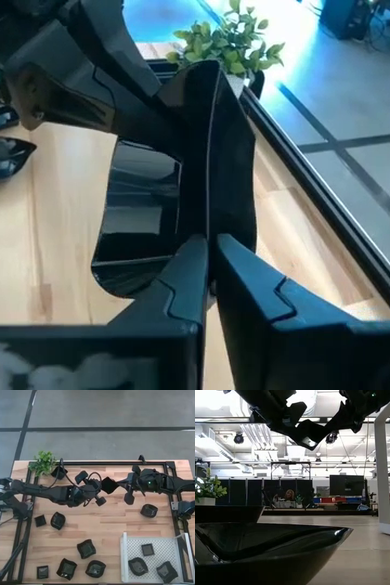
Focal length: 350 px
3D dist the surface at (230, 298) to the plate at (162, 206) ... 6.9cm
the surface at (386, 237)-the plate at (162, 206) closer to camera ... The plate at (162, 206)
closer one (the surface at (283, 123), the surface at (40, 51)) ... The surface at (40, 51)
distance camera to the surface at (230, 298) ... 8.6cm
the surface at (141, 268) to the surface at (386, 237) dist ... 173.3cm
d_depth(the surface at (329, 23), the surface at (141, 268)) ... 316.9cm
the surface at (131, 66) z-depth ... 15.9cm
